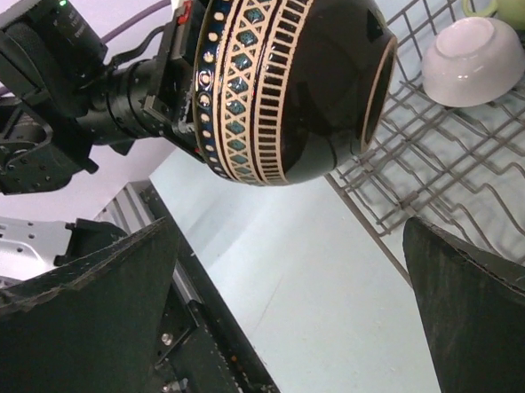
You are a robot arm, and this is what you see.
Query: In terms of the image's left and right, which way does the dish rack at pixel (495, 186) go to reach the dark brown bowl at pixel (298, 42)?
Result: Left
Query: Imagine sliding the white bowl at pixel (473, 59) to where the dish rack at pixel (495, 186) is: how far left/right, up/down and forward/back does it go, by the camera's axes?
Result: Right: 0.5 centimeters, down: 13.3 centimeters, back: 3.2 centimeters
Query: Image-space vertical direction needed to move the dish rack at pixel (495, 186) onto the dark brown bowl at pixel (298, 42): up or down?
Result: Up
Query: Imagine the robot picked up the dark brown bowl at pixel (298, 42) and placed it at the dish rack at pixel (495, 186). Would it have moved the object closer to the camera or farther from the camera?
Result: Farther
